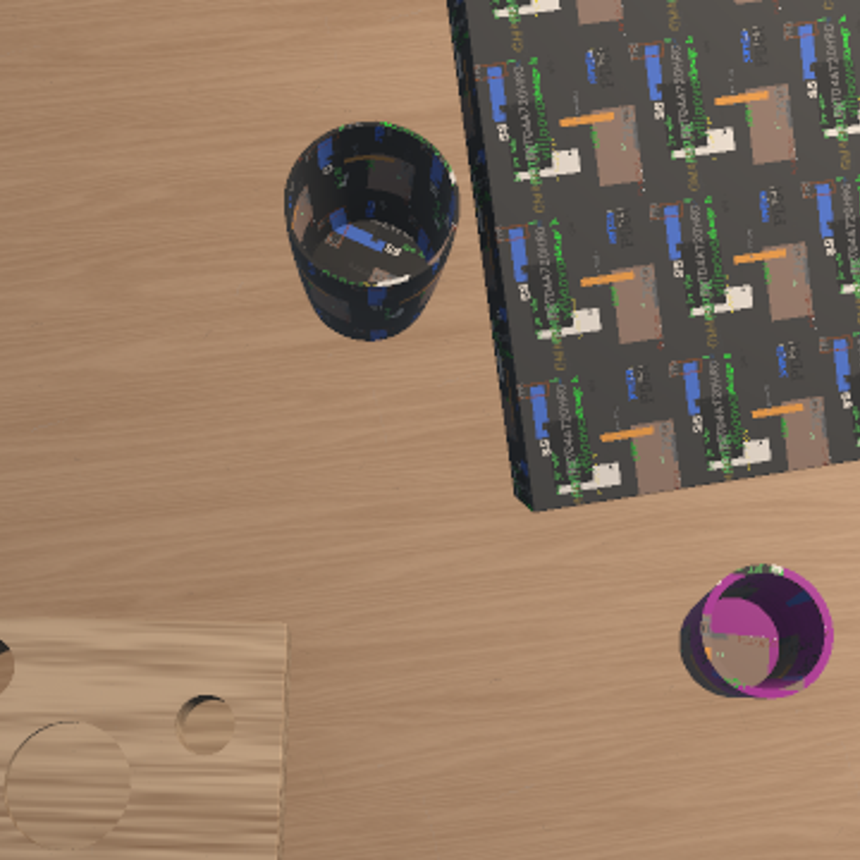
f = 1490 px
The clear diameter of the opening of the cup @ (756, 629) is 0.044m.
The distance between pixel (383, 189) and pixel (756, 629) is 0.238m.
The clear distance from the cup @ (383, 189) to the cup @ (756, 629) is 0.159m.
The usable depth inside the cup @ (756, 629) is 0.050m.
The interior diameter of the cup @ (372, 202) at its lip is 0.063m.
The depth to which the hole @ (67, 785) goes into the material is 0.005m.
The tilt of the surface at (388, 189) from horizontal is 85 deg.
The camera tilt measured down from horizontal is 76 deg.
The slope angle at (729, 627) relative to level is 0 deg.
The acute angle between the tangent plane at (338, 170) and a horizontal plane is 87 deg.
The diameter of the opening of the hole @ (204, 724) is 0.022m.
